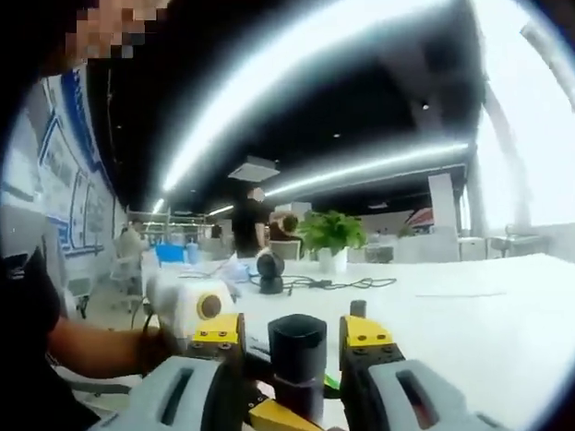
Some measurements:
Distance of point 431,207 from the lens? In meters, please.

Depth: 4.332 m.

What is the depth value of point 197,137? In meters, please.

That's 2.799 m.

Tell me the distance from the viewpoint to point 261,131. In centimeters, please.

That's 289.0 cm.

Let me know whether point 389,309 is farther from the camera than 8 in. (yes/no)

yes

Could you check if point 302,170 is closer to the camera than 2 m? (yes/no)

no

